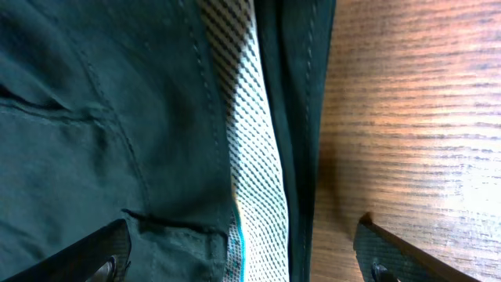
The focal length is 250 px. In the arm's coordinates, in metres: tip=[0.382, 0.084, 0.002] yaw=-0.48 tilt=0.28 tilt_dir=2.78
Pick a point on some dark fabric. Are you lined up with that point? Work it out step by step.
Dark fabric: at (294, 22)
Where the gripper would land: (252, 220)
Offset right in the image ≈ 0.010 m
Offset up in the image ≈ 0.071 m
Image right, in the arm's axes = (cos(yaw), sin(yaw)) = (cos(-0.48), sin(-0.48)) = (0.887, -0.462)
Image up, in the arm's axes = (-sin(yaw), cos(yaw)) = (0.462, 0.887)
Move = offset right · image right + offset up · image up = 0.010 · (0.887, -0.462) + 0.071 · (0.462, 0.887) = (0.042, 0.058) m
New position = tip + move = (0.382, 0.084) + (0.042, 0.058) = (0.424, 0.142) m
Length of the move = √(0.042² + 0.058²) = 0.072 m
Lined up (within 0.02 m)? 0.072 ≥ 0.02, so no
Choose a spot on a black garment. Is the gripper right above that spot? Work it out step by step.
Black garment: at (113, 146)
Where the gripper would land: (252, 220)
Offset right in the image ≈ -0.063 m
Offset up in the image ≈ 0.023 m
Image right, in the arm's axes = (cos(yaw), sin(yaw)) = (cos(-0.48), sin(-0.48)) = (0.887, -0.462)
Image up, in the arm's axes = (-sin(yaw), cos(yaw)) = (0.462, 0.887)
Move = offset right · image right + offset up · image up = -0.063 · (0.887, -0.462) + 0.023 · (0.462, 0.887) = (-0.045, 0.050) m
New position = tip + move = (0.382, 0.084) + (-0.045, 0.050) = (0.337, 0.134) m
Length of the move = √((-0.045)² + 0.050²) = 0.067 m
Lined up (within 0.02 m)? 0.067 ≥ 0.02, so no
